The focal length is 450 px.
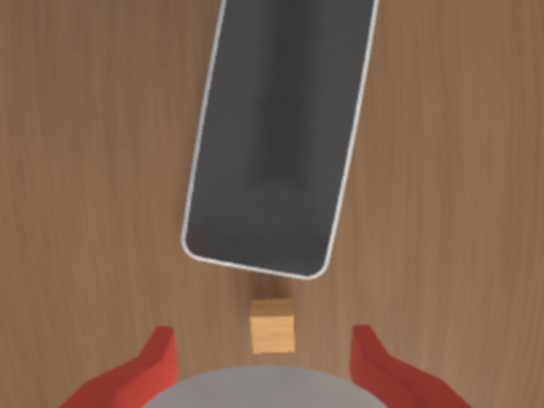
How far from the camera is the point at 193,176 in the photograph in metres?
0.20

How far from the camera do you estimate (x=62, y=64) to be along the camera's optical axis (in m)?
0.20

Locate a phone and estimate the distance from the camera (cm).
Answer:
[278, 116], 19.8 cm

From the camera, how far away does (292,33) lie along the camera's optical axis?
191mm

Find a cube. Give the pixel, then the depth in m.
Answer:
[272,325], 0.205 m

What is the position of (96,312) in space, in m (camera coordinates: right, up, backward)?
(-0.093, -0.060, -0.227)

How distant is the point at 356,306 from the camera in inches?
8.84

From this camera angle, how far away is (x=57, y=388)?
0.24 meters

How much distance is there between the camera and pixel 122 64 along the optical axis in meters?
0.20

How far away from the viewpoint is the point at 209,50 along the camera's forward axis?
200mm

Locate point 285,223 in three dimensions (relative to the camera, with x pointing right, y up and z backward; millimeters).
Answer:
(6, -9, -208)

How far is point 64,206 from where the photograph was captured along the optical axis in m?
0.22
